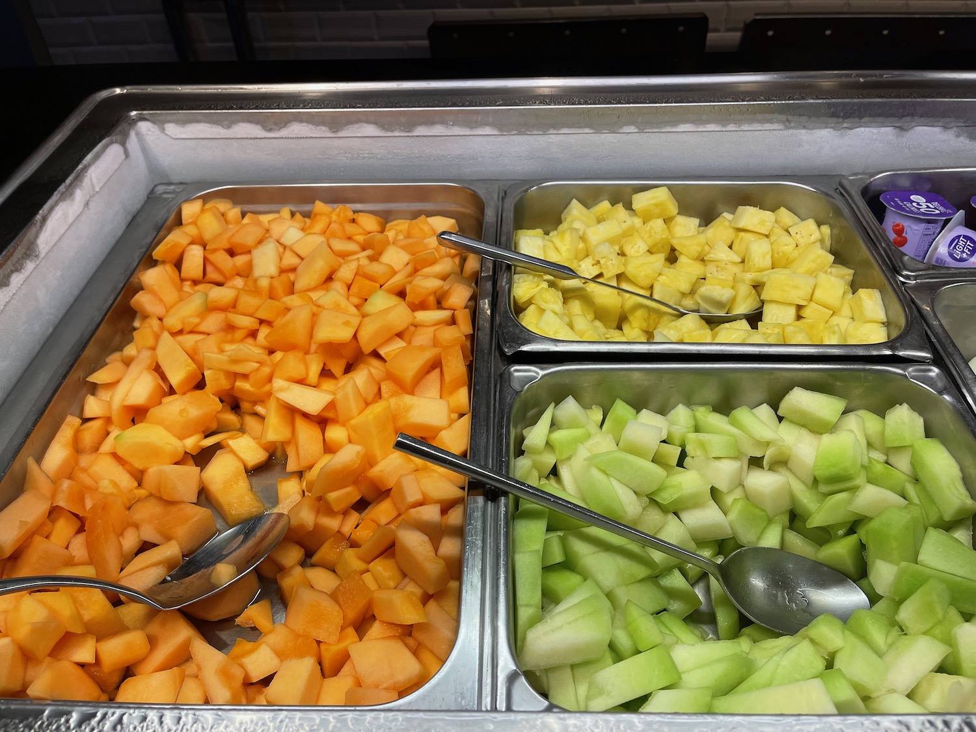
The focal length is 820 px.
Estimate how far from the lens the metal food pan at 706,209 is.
75.3 cm
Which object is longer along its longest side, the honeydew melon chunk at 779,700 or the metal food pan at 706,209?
the metal food pan
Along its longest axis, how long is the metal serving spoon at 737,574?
31.2 cm
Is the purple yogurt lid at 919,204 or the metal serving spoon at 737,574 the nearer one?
the metal serving spoon
